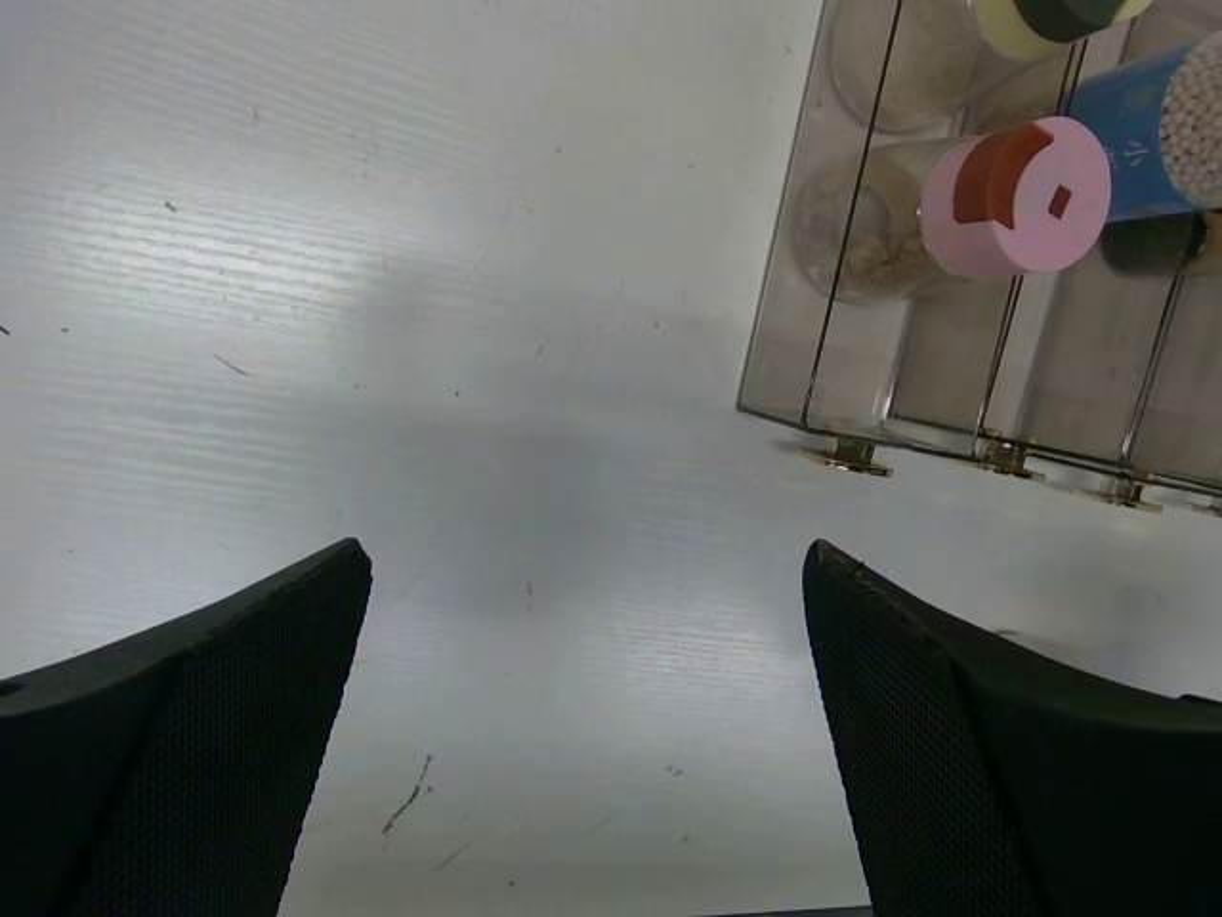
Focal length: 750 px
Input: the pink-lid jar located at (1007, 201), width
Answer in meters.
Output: ~0.049 meters
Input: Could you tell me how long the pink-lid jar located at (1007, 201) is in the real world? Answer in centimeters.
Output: ~11.5 centimeters
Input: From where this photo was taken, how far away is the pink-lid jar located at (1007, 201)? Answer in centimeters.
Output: ~22.8 centimeters
